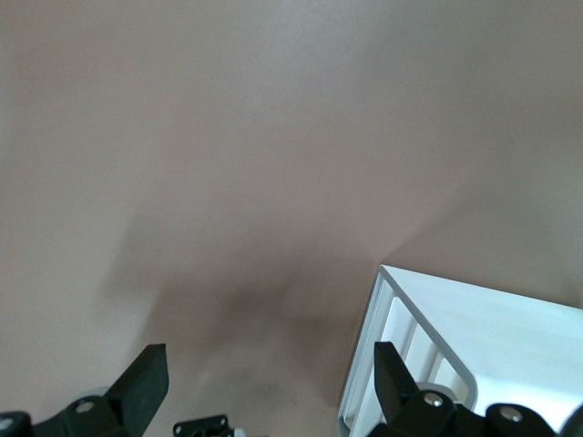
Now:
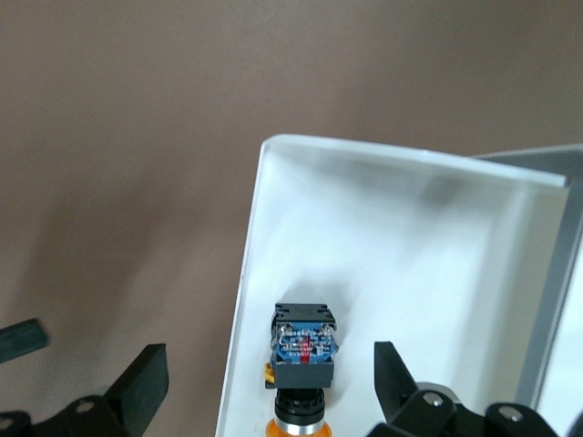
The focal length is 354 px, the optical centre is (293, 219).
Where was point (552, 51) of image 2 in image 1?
[528, 175]
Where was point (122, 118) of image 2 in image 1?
[181, 219]
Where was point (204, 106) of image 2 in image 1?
[243, 211]
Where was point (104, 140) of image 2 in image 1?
[167, 234]
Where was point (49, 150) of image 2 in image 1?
[126, 240]
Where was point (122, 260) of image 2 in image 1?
[177, 321]
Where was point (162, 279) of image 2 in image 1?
[206, 335]
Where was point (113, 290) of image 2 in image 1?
[169, 341]
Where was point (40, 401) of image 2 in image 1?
hidden
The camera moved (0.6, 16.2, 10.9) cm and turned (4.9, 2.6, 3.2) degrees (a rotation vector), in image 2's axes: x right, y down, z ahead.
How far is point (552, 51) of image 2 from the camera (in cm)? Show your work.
In image 1: (528, 175)
Lens distortion: small
Without the rotation = (528, 175) rotated by (-4.9, -2.6, -3.2) degrees = (502, 194)
Parallax in y = 194 − 51 = 143 px
Pixels from centre = 194 − 219 = -25 px
Depth = (focal length × move down − pixels from centre × move ahead) / parallax = (354 × 16.2 − (-25) × 10.9) / 143 = (5734.8 − (-272.5)) / 143 = 6007.3 / 143 = 42.0 cm
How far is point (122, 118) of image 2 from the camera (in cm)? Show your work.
In image 1: (181, 219)
Lens distortion: small
Without the rotation = (181, 219) rotated by (-4.9, -2.6, -3.2) degrees = (164, 256)
Parallax in y = 256 − 118 = 138 px
Pixels from centre = 256 − 219 = 37 px
Depth = (focal length × move down − pixels from centre × move ahead) / parallax = (354 × 16.2 − 37 × 10.9) / 138 = (5734.8 − 403.3) / 138 = 5331.5 / 138 = 38.6 cm
